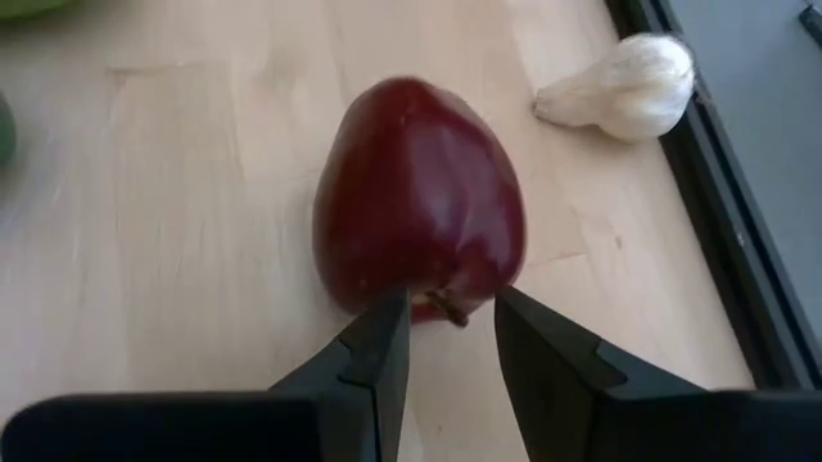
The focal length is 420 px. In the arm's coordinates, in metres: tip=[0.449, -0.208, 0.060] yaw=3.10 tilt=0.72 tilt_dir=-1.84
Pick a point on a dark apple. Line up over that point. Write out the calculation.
Dark apple: pixel (420, 212)
Where the gripper would land: (436, 315)
Error right in the picture ~ -0.010 m
Error up in the picture ~ 0.025 m
Picture right, in the arm's axes = (cos(yaw), sin(yaw)) = (cos(3.10), sin(3.10)) = (-0.999, 0.042)
Picture up, in the arm's axes = (-sin(yaw), cos(yaw)) = (-0.042, -0.999)
Move = error right * picture right + error up * picture up = -0.010 * (-0.999, 0.042) + 0.025 * (-0.042, -0.999) = (0.009, -0.025) m
Target = tip + move = (0.449, -0.208) + (0.009, -0.025) = (0.458, -0.233) m
Length of the move = sqrt(0.009**2 + (-0.025)**2) = 0.027 m
Lined up already (within 0.02 m)? 0.027 >= 0.02, so no
